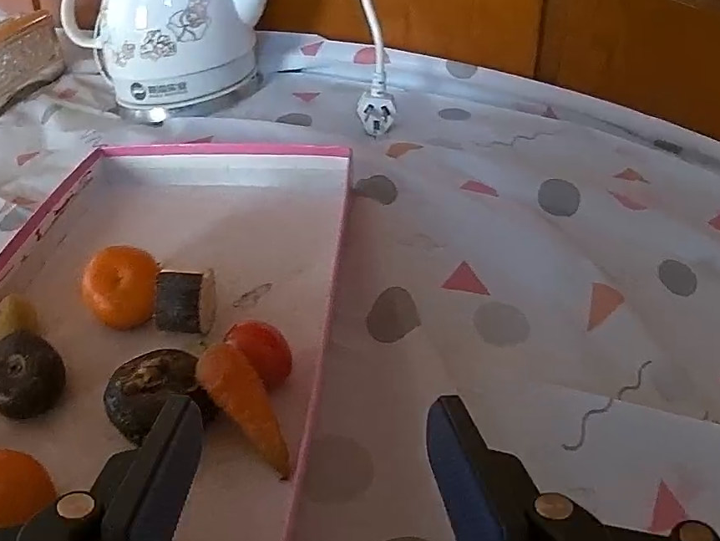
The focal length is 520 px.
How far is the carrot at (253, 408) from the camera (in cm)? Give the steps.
True size ≈ 4.7 cm
Edge pixels: (206, 350), (286, 447)
Apparent size = √((286 − 206)² + (447 − 350)²) = 126 px
Depth = focal length × true size ÷ apparent size = 520 × 4.7 ÷ 126 = 19.4 cm
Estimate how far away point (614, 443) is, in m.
0.192
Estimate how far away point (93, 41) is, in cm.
45.7
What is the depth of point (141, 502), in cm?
7.7
